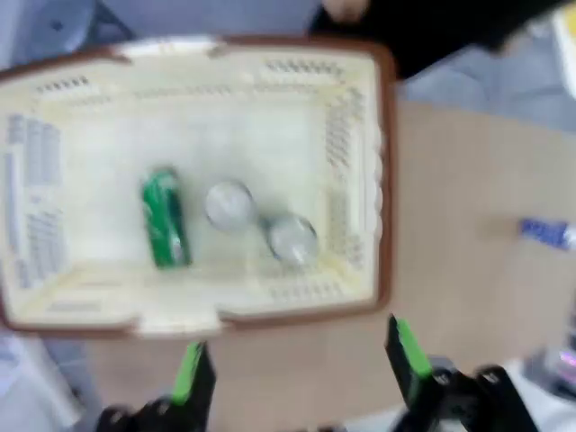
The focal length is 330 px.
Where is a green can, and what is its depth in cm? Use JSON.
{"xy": [164, 219], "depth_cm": 37.9}
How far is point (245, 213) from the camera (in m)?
0.316
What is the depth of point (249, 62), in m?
0.272
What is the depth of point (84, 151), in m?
0.391
